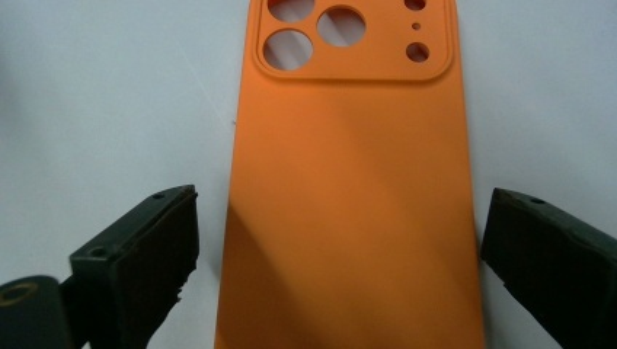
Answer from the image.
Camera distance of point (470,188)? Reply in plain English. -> Maybe 9.5cm.
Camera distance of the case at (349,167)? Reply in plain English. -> Maybe 9.8cm.
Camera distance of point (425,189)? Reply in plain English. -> Maybe 9.5cm.
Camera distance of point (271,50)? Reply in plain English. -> Maybe 11.1cm.
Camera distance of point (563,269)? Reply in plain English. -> Maybe 6.2cm.
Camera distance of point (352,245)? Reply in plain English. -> Maybe 9.2cm.
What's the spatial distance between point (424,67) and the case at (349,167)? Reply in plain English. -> About 4.2cm, straight-line.
